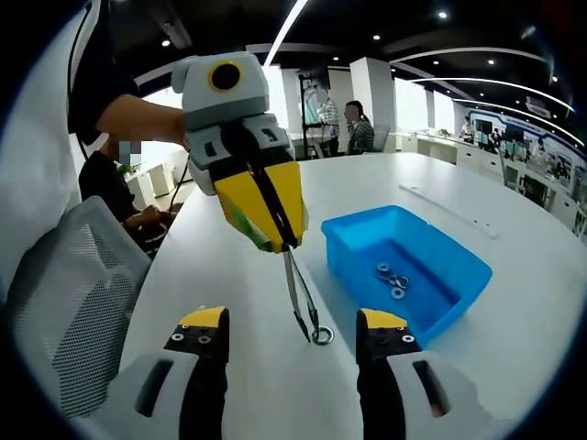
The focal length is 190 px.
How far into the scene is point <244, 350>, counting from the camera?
5.5 inches

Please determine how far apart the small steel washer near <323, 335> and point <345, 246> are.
3.3 inches

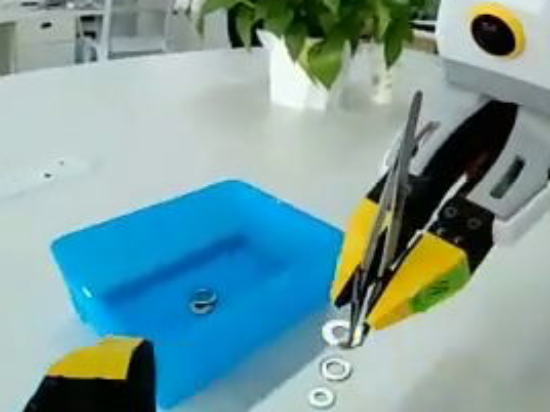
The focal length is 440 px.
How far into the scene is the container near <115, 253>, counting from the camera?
11.4 inches

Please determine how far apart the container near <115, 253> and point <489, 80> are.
10.1 inches

